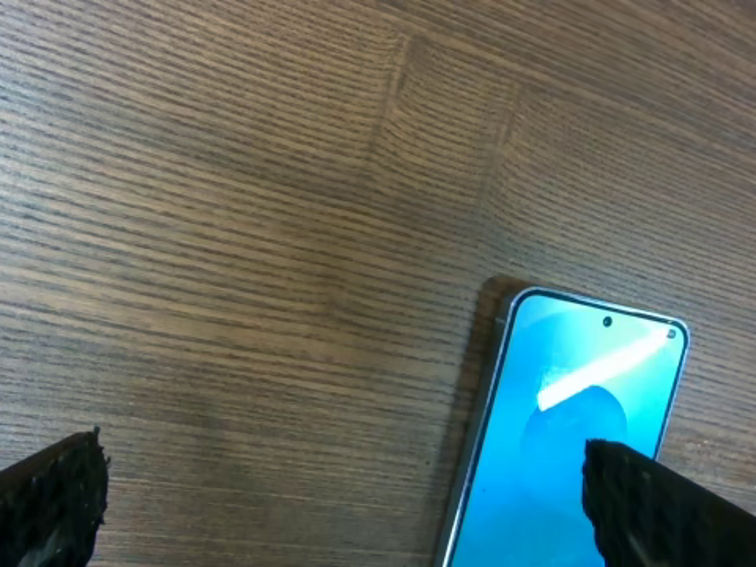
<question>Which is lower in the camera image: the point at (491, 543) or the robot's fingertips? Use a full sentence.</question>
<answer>The point at (491, 543) is lower in the camera image.</answer>
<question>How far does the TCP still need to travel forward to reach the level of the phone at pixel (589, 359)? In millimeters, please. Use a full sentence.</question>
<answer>Along where the gripper points, the separation between its tips and the phone at pixel (589, 359) is 62 mm.</answer>
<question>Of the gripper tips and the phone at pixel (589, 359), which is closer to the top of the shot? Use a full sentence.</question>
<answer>The phone at pixel (589, 359) is nearer the top of the shot than the gripper tips.</answer>
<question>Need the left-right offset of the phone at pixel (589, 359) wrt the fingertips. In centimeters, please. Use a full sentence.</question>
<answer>The side offset from the fingertips to the phone at pixel (589, 359) works out to 7.5 cm to the right.</answer>
